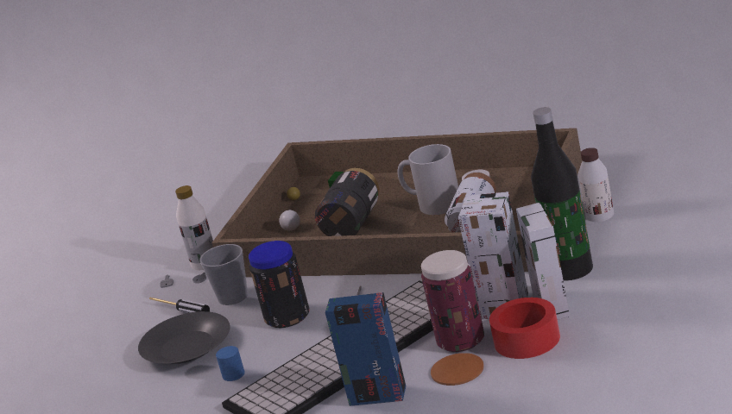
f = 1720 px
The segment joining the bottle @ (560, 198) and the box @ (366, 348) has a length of 0.44 m.
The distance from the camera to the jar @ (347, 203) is 3.16 m.
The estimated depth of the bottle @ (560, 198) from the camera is 2.83 m.
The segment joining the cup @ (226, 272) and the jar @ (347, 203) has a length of 0.27 m.
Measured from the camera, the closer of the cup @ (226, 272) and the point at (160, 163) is the cup @ (226, 272).
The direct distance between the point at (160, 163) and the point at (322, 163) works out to 0.43 m.
